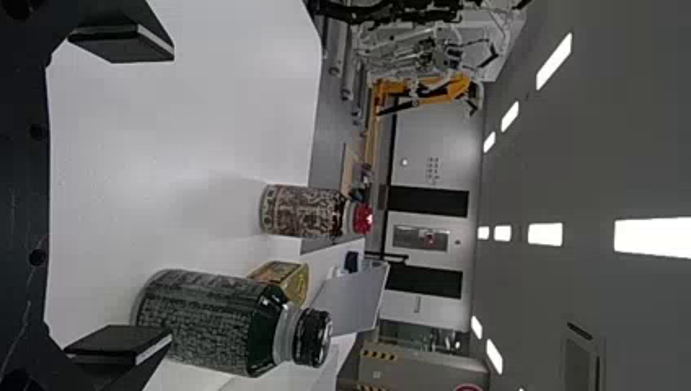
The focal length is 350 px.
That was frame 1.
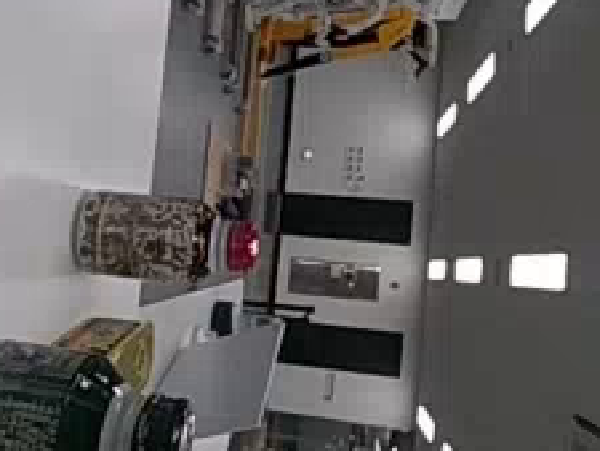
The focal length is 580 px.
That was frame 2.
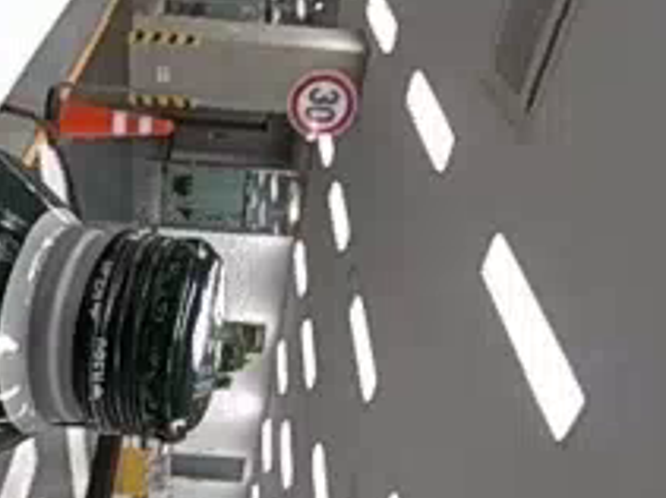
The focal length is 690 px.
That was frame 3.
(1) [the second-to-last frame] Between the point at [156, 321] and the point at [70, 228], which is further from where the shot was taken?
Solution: the point at [156, 321]
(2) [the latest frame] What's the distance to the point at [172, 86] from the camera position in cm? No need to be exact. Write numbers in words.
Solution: seven hundred ninety-seven centimetres
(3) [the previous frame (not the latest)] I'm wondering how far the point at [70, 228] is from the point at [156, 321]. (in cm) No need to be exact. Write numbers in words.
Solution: sixty-nine centimetres
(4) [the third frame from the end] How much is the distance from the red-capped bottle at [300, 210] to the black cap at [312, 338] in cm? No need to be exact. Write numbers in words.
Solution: twenty centimetres
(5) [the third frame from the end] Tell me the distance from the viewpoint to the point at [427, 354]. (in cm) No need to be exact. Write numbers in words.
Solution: seven hundred ninety-one centimetres
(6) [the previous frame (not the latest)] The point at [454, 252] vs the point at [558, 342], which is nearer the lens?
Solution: the point at [558, 342]
